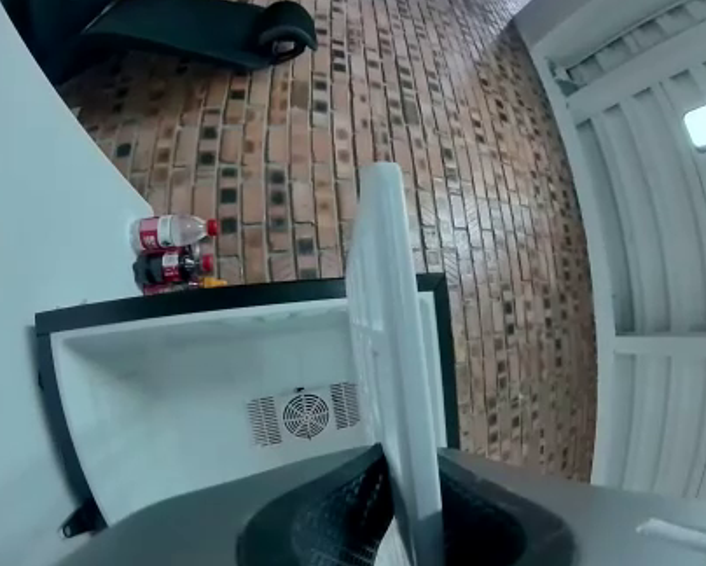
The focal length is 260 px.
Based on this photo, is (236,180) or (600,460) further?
(600,460)

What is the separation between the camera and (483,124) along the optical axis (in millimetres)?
900

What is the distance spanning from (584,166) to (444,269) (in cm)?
128.6

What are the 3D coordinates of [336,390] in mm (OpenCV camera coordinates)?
(-33, 189, 443)

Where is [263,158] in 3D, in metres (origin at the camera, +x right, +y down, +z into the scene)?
(-0.229, -0.315, 0.645)

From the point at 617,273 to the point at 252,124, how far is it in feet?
6.549

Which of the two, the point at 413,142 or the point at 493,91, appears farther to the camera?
the point at 493,91

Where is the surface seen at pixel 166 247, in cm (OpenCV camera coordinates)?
(-34.8, -7.5, 46.1)

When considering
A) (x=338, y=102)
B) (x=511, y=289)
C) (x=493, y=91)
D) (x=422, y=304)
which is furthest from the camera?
(x=493, y=91)

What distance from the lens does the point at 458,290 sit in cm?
75.7

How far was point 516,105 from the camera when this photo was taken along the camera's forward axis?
3.281ft

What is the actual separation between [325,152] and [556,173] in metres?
1.097

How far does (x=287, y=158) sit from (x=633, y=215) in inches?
72.63

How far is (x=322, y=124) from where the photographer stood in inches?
27.71

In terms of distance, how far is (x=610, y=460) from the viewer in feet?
3.470

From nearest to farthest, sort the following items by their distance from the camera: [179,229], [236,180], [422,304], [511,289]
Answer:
[422,304] → [179,229] → [236,180] → [511,289]

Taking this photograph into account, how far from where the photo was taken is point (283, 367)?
423 mm

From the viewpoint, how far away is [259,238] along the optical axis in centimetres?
61.6

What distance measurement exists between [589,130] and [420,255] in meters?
1.748

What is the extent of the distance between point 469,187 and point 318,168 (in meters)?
0.496

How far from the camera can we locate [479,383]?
73.5 cm

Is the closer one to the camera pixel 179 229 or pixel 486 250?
pixel 179 229

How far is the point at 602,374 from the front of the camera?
974 mm
